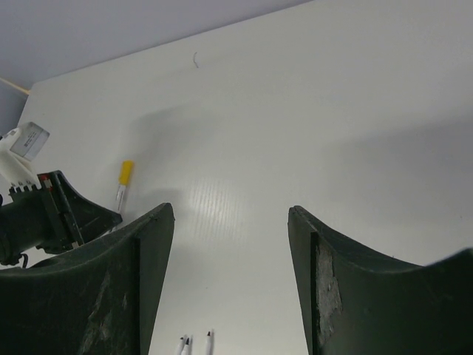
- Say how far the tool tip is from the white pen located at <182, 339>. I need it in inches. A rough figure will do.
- 10 inches
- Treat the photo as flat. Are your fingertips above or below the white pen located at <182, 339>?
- above
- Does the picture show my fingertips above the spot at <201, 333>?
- yes
